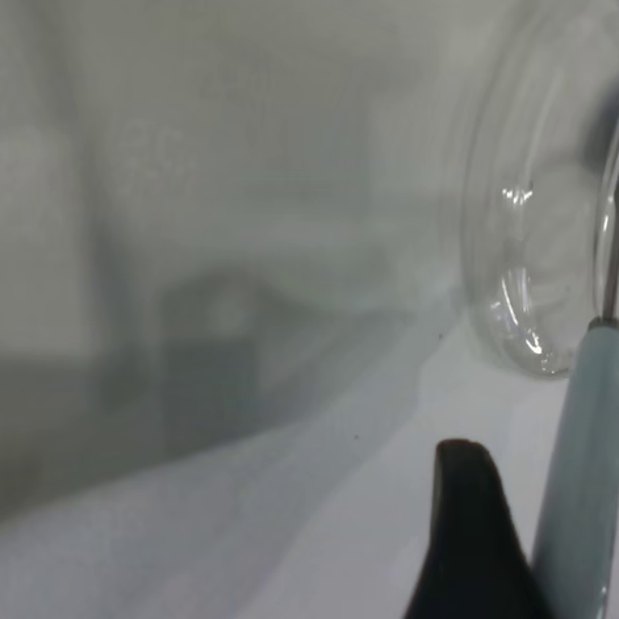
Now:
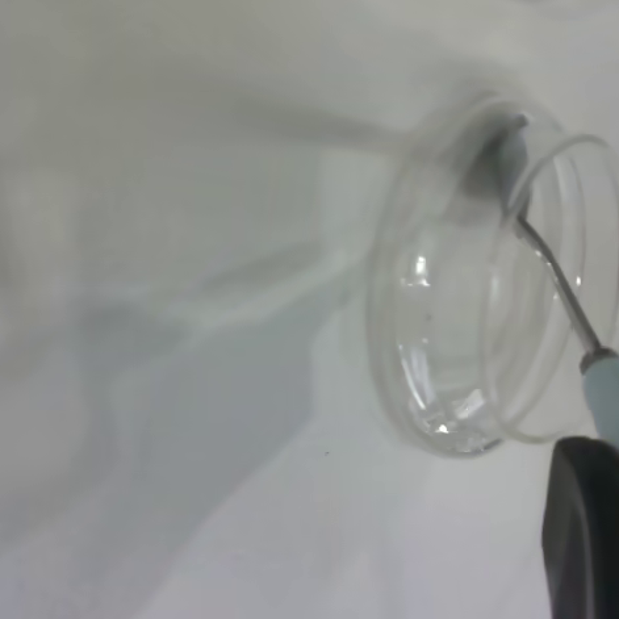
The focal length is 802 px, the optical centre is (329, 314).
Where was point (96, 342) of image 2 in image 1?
[219, 204]
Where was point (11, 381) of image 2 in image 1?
[137, 239]
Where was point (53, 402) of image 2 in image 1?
[176, 266]
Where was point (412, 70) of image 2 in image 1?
out of view
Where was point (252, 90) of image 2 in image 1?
out of view
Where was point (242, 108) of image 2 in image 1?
out of view
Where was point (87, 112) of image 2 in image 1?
out of view
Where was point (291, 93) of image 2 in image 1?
out of view
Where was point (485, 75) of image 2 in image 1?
out of view
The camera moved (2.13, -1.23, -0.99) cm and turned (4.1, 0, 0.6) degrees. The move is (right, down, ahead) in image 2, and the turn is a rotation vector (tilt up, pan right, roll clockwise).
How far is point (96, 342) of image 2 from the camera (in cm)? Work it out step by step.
Match in image 1: (219, 204)
Lens distortion: small
Without the rotation = (219, 204) rotated by (-4.1, 0, -0.6) degrees = (219, 263)
Disparity in x = 219 - 96 = 123 px
Pixels from centre = 219 - 329 = -110 px
Depth = (focal length × move right - pixels from centre × move ahead) / disparity = (802 × 2.13 - (-110) × (-0.99)) / 123 = (1708.26 - 108.9) / 123 = 1599.36 / 123 = 13.0 cm
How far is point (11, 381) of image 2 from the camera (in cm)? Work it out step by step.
Match in image 1: (137, 239)
Lens distortion: small
Without the rotation = (137, 239) rotated by (-4.1, 0, -0.6) degrees = (137, 299)
Disparity in x = 137 - 11 = 126 px
Pixels from centre = 137 - 329 = -192 px
Depth = (focal length × move right - pixels from centre × move ahead) / disparity = (802 × 2.13 - (-192) × (-0.99)) / 126 = (1708.26 - 190.08) / 126 = 1518.18 / 126 = 12.0 cm
